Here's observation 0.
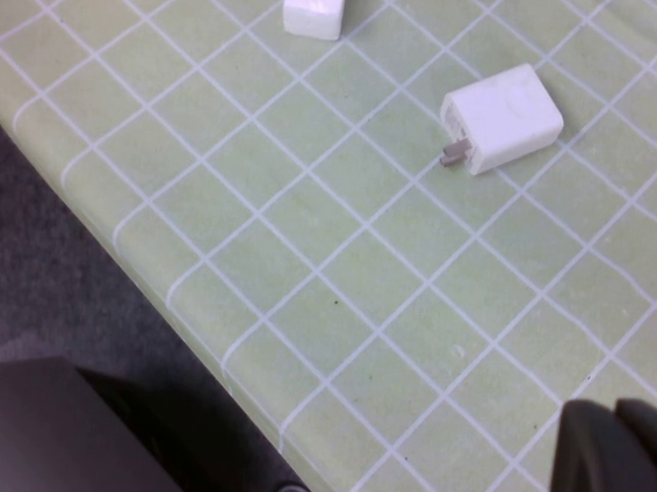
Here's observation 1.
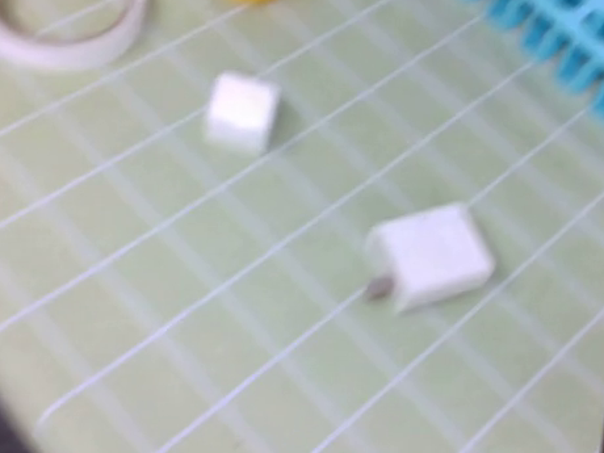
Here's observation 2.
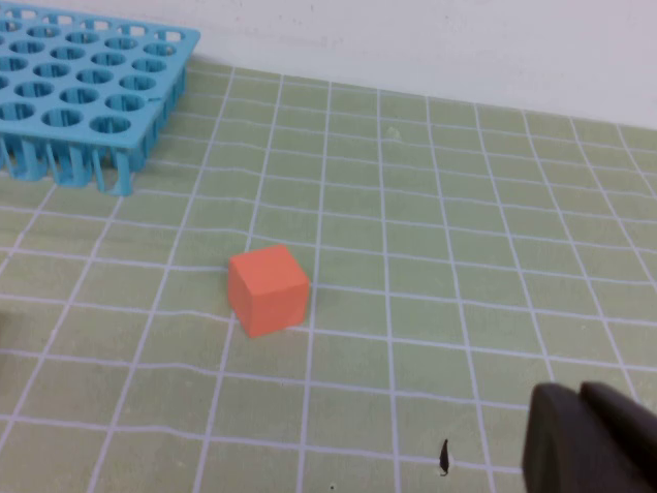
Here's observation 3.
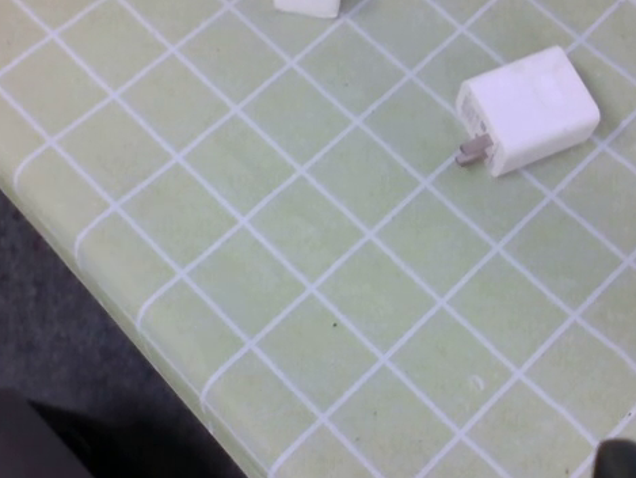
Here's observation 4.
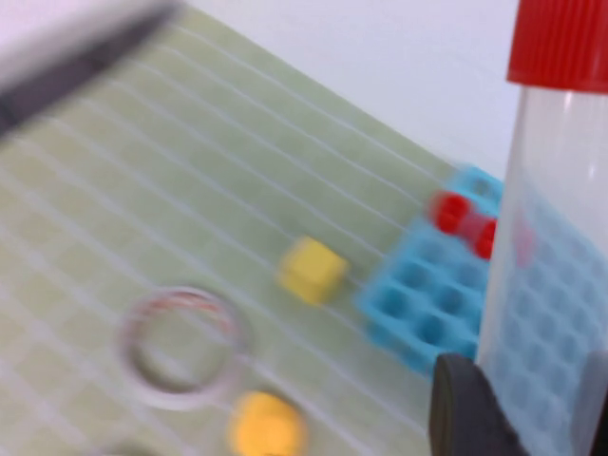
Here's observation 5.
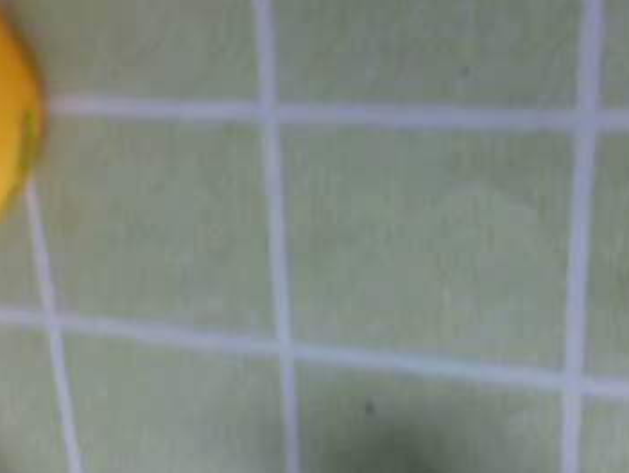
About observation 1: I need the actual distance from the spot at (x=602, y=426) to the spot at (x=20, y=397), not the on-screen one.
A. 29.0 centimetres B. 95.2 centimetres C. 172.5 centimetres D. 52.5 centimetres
A
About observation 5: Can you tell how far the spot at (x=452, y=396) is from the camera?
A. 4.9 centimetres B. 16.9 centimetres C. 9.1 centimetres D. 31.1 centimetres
B
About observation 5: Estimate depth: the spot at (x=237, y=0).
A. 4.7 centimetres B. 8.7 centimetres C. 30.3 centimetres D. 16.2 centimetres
D
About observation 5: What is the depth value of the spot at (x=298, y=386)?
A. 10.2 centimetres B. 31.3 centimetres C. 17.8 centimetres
C
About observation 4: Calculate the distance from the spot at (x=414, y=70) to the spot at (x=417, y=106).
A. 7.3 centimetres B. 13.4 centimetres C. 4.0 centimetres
C
